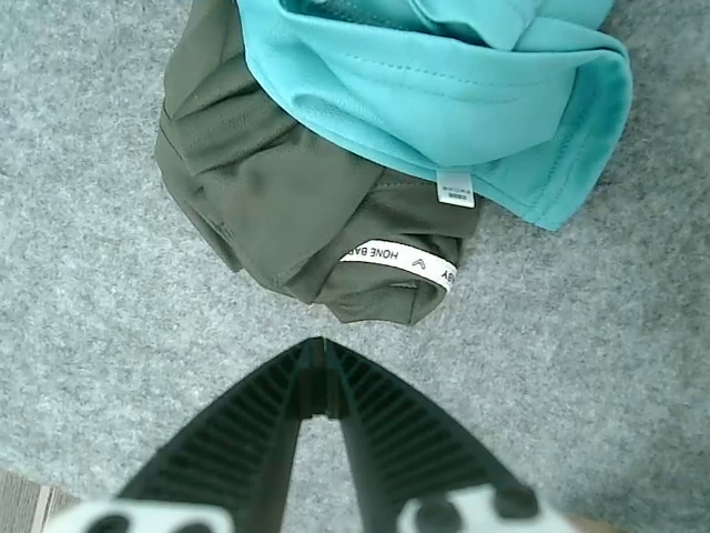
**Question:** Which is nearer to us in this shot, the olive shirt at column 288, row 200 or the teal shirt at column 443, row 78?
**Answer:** the teal shirt

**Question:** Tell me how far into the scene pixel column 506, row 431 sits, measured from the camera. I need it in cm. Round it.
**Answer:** 24 cm

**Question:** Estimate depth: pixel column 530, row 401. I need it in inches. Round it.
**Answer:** 9 in

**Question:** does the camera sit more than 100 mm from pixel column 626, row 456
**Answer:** yes

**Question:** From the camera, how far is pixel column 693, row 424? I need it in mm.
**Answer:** 231 mm

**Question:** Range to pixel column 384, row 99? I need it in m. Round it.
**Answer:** 0.16 m

